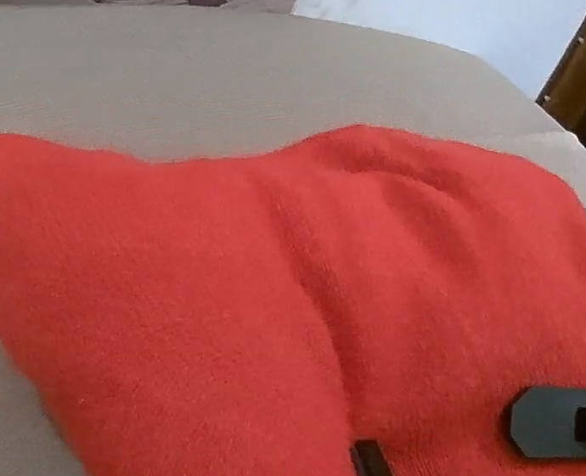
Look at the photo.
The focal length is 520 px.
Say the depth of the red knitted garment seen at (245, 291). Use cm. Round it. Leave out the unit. 13
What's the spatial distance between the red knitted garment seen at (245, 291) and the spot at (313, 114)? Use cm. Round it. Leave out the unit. 26
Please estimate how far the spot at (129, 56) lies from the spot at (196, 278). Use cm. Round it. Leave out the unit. 26
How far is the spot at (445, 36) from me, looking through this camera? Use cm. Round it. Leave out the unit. 66
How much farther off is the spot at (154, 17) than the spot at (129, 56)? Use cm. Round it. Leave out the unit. 6
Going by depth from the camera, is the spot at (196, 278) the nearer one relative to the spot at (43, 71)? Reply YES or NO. YES
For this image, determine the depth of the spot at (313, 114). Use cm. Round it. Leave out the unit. 36
